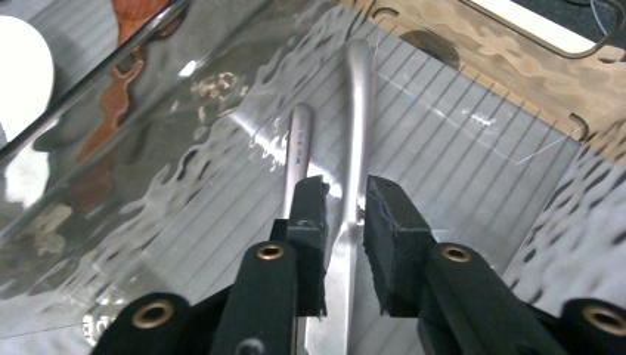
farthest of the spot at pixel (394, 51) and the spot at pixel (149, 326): The spot at pixel (394, 51)
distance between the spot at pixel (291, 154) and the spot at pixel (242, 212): 41 mm
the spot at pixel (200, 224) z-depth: 168 mm
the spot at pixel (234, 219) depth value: 168 mm
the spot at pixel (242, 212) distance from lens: 169 mm
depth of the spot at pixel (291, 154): 177 mm
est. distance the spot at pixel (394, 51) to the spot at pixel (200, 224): 156 mm
